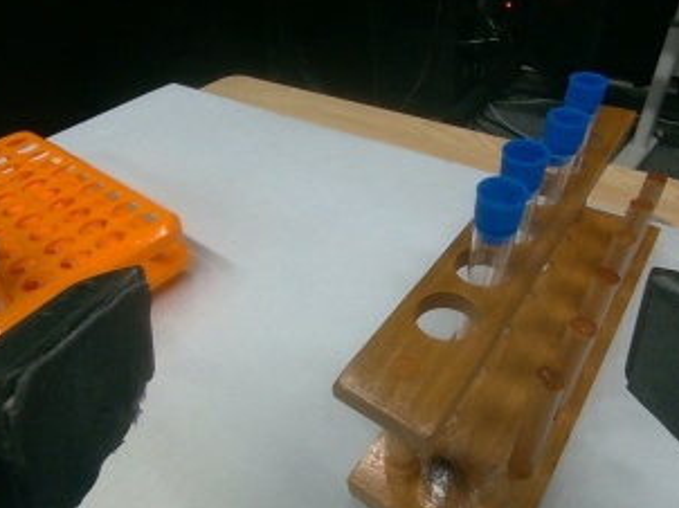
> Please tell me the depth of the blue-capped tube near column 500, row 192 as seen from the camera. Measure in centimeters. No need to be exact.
16
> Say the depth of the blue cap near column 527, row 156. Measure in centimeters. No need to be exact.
18
